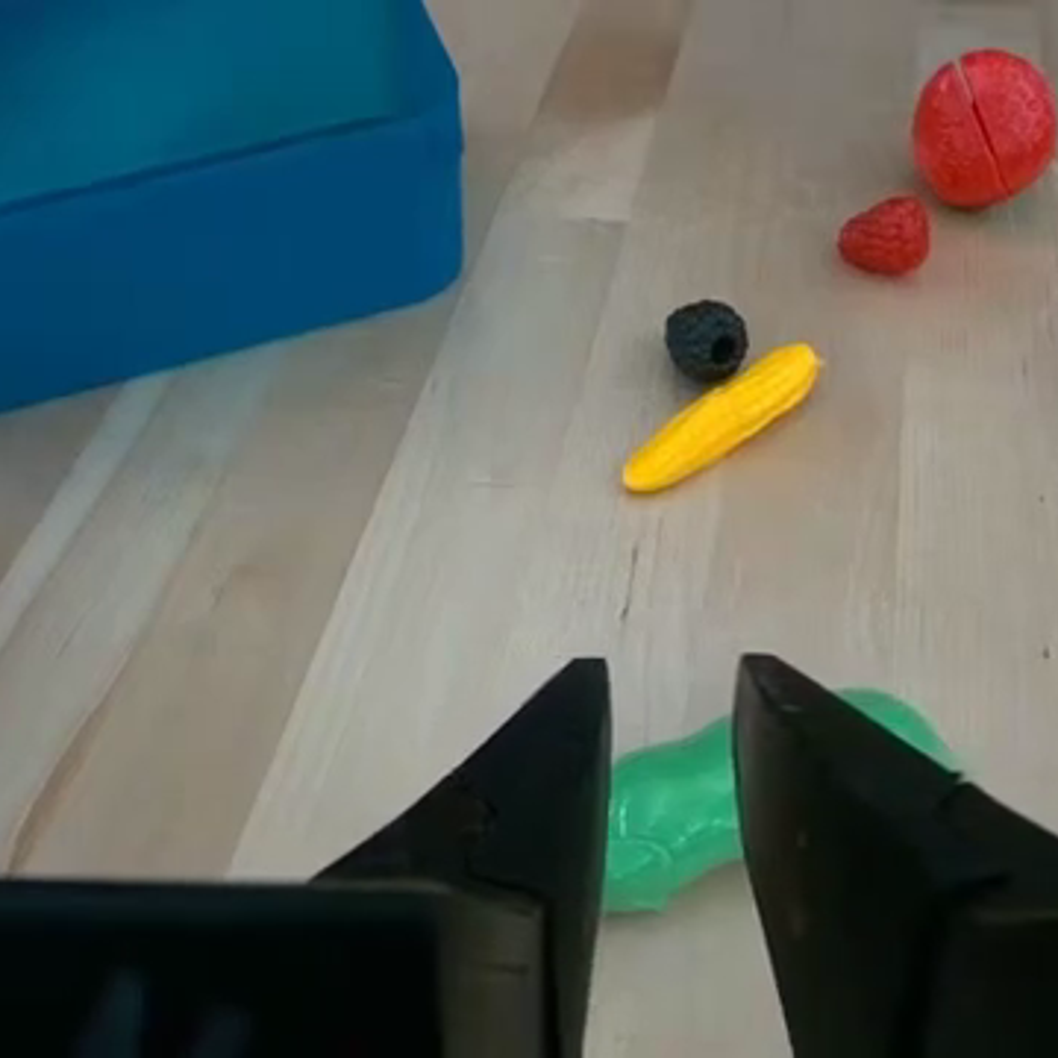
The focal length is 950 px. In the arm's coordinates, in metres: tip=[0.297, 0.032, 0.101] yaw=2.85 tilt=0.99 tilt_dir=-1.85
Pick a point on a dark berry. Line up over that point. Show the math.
Dark berry: at (709, 339)
Going straight down, the gripper lands at: (638, 942)
Offset right in the picture ~ 0.026 m
Offset up in the picture ~ 0.153 m
Picture right, in the arm's axes = (cos(yaw), sin(yaw)) = (cos(2.85), sin(2.85)) = (-0.958, 0.287)
Picture up, in the arm's axes = (-sin(yaw), cos(yaw)) = (-0.287, -0.958)
Move = offset right * picture right + offset up * picture up = 0.026 * (-0.958, 0.287) + 0.153 * (-0.287, -0.958) = (-0.069, -0.139) m
Goal = tip + move = (0.297, 0.032) + (-0.069, -0.139) = (0.228, -0.107) m
Length of the move = sqrt((-0.069)**2 + (-0.139)**2) = 0.155 m
Already lined up (within 0.02 m)? 0.155 >= 0.02, so no
